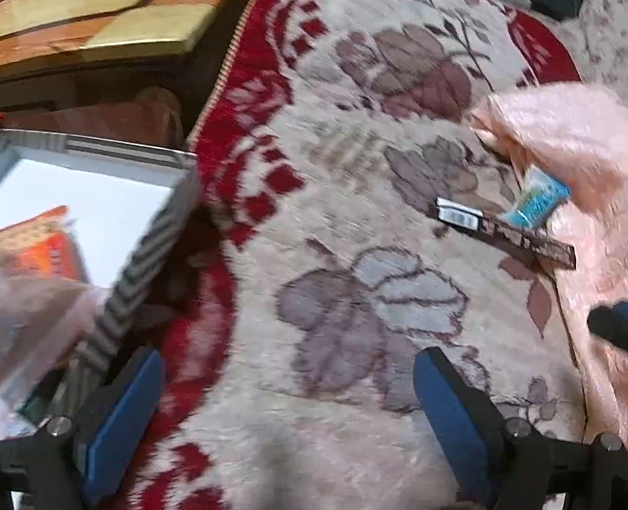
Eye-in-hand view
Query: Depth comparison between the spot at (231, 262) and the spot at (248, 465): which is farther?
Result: The spot at (231, 262) is deeper.
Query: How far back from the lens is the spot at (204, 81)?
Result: The depth is 0.483 metres.
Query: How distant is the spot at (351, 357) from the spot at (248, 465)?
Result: Best guess: 0.083 metres.
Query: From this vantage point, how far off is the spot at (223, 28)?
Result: 0.522 metres, roughly.
